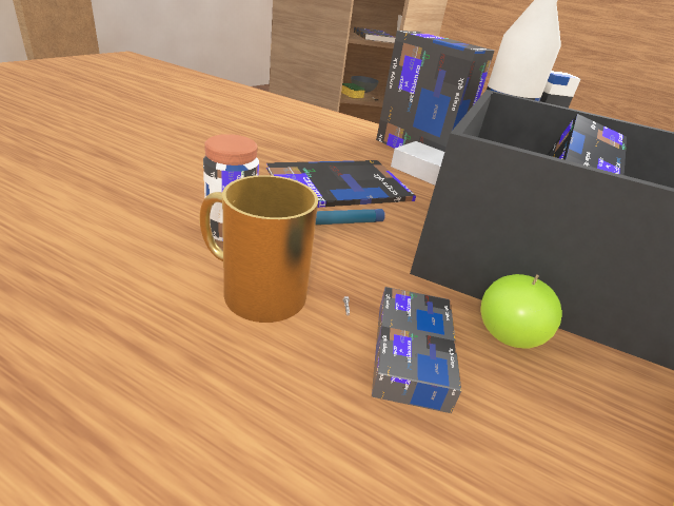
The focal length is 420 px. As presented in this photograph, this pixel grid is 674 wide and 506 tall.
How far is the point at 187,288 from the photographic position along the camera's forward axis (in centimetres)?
42.9

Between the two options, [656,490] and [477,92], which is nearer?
[656,490]

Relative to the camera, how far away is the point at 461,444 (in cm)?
32.4

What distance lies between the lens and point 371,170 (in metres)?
0.72

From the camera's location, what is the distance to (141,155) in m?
0.67

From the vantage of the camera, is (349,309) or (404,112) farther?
(404,112)

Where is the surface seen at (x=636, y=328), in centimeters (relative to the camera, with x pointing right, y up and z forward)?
(29.7, -7.5, 42.1)

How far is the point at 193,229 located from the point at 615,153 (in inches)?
20.08

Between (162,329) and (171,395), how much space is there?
0.07m

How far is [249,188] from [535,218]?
0.911ft

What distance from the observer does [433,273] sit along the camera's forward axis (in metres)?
0.49

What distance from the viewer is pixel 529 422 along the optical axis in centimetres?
35.0

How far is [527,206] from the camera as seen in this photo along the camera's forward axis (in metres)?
0.41

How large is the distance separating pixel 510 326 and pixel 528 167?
148mm

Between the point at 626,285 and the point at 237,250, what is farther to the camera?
the point at 626,285

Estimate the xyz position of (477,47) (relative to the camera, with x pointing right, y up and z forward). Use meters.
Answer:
(0.236, 0.344, 0.713)

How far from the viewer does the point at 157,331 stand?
37.6 cm
